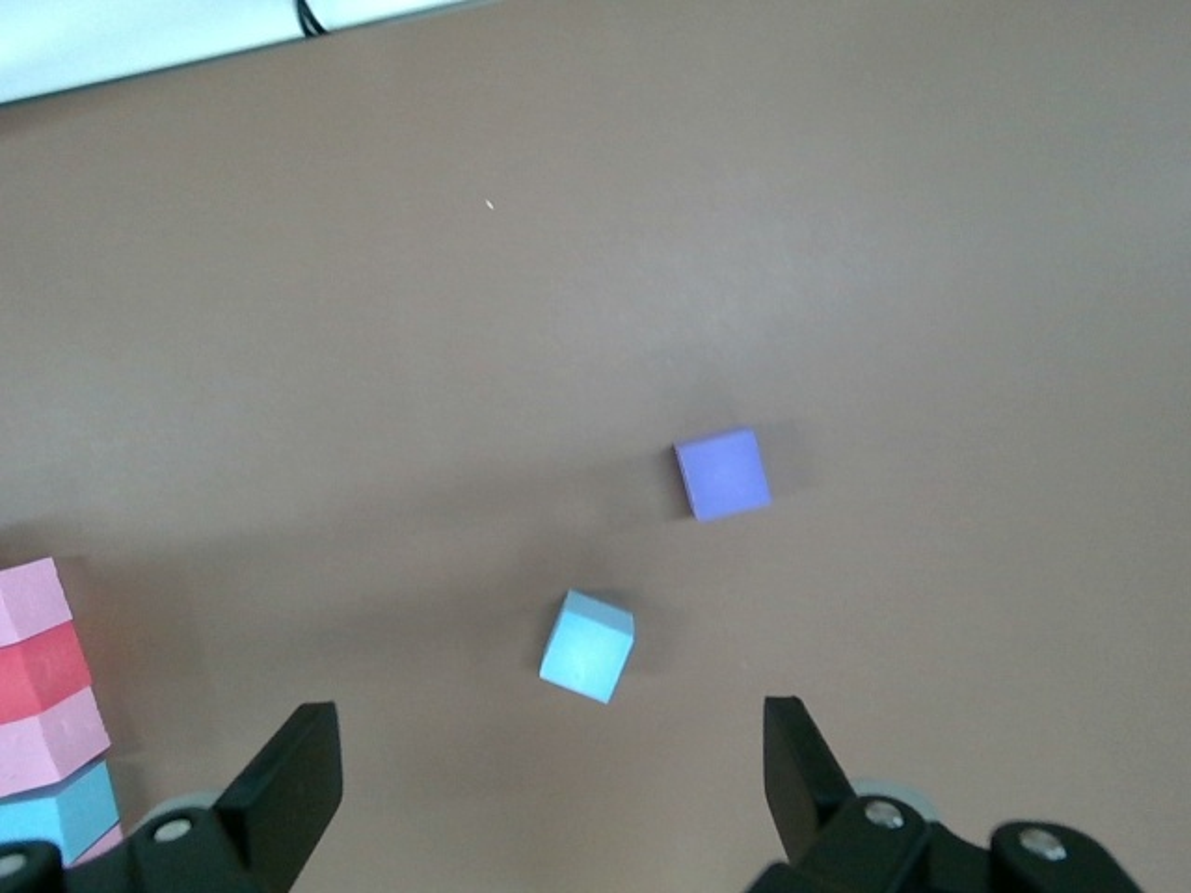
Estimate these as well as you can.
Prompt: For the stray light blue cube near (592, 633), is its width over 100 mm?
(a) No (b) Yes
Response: a

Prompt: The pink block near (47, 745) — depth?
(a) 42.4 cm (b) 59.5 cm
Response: b

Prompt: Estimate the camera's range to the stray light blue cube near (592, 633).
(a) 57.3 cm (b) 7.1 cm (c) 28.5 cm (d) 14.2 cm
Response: a

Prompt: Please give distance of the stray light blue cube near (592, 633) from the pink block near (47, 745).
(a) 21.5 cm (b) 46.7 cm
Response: b

